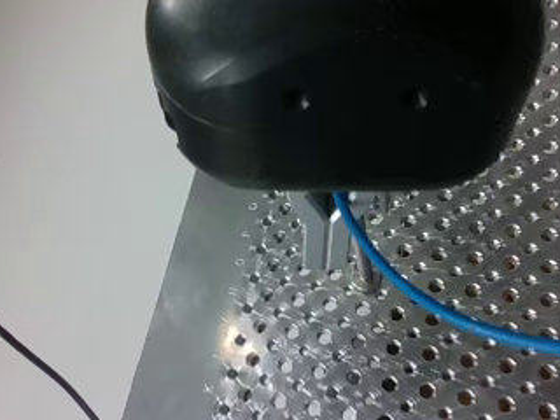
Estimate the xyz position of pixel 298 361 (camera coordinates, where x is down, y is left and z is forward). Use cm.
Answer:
(8.9, -1.1, 31.0)

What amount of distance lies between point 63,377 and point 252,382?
0.419 feet

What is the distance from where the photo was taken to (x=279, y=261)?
0.339 m

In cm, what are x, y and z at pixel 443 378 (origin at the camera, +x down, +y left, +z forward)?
(9.3, -9.0, 29.1)

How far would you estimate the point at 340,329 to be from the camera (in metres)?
0.313

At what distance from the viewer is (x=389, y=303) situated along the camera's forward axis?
1.029 feet

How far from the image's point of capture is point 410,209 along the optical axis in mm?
336

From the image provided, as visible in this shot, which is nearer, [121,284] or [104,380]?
[104,380]

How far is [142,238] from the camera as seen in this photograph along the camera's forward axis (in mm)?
376

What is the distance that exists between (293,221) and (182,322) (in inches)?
3.77

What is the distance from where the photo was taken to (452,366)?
291 millimetres

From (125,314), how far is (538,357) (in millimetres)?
251

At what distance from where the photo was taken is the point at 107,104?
442mm

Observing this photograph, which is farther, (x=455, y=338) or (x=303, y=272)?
(x=303, y=272)

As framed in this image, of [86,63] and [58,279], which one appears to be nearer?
[58,279]

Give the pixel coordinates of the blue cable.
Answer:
[434,307]

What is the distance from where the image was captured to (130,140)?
41.8cm

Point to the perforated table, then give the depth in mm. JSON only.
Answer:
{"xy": [522, 217], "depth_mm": 319}

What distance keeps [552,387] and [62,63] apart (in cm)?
44.6
